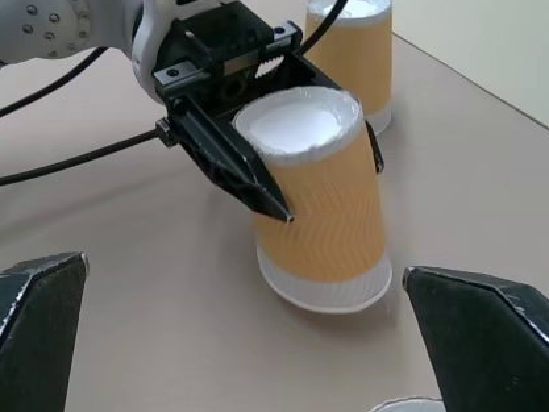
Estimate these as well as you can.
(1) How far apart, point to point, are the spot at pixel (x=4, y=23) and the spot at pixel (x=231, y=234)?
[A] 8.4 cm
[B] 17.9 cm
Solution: B
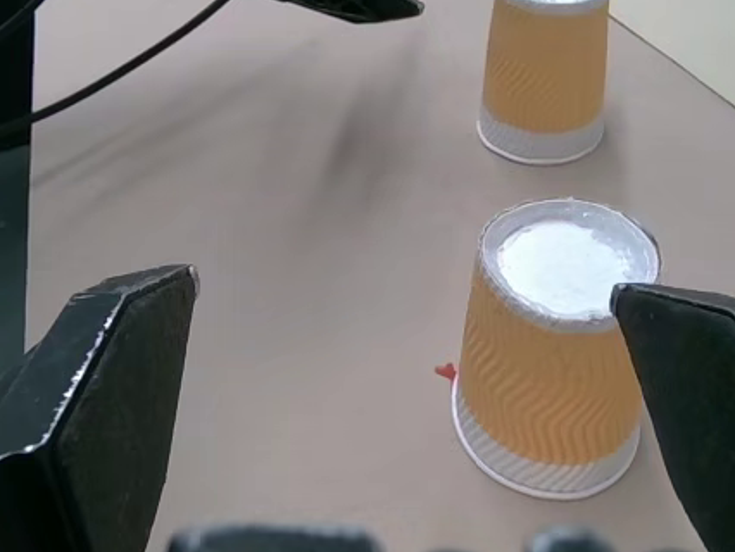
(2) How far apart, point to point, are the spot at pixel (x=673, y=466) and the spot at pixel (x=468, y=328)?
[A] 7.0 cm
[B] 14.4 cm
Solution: B
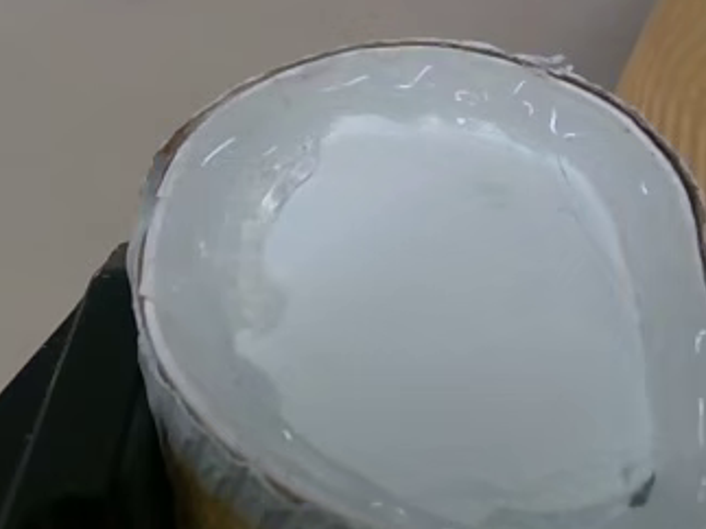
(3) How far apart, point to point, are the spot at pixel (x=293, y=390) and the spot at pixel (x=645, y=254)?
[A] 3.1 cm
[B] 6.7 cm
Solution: A
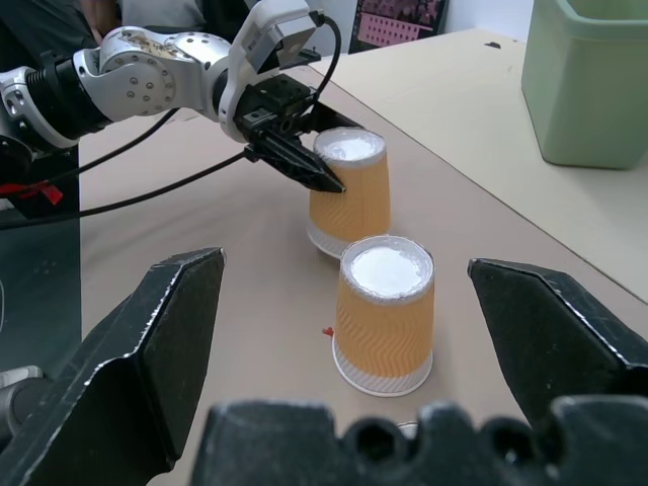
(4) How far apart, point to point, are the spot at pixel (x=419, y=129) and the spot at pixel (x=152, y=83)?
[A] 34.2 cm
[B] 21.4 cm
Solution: A
